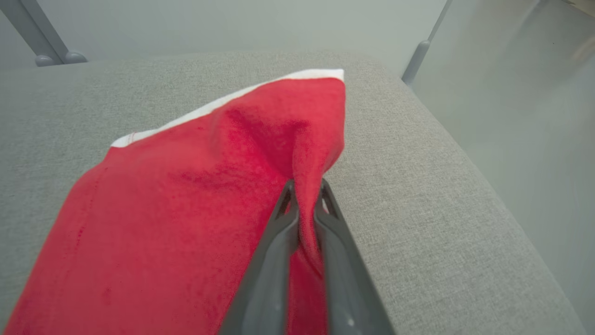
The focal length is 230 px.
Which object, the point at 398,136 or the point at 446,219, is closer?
the point at 446,219

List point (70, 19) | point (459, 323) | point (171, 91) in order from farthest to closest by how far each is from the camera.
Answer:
point (70, 19) → point (171, 91) → point (459, 323)

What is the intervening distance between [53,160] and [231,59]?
210mm

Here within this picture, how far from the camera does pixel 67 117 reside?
0.205 meters

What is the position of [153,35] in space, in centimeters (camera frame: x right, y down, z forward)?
(-33.2, -30.4, 51.7)

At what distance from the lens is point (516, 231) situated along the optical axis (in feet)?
0.654

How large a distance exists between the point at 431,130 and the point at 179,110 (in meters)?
0.282

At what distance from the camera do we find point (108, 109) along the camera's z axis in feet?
0.709

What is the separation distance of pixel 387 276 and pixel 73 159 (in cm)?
26.0

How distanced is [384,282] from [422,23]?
0.796 m

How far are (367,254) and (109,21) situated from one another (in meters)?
0.668

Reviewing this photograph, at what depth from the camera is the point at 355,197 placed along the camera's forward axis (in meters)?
0.192

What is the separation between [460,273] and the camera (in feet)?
0.557

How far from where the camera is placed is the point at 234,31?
55.9cm

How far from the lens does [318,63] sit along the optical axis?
0.315 meters

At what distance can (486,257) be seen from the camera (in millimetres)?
180

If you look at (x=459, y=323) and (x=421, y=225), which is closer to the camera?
(x=459, y=323)

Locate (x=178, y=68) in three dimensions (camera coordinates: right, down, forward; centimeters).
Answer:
(-14.1, -11.8, 27.1)

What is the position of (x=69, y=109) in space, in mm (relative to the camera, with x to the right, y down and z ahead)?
(-220, -55, 213)

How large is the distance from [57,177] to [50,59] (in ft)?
1.859

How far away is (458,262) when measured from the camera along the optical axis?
17.5cm

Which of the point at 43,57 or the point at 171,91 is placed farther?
the point at 43,57

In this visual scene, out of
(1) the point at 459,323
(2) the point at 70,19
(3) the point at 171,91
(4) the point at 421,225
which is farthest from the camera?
(2) the point at 70,19
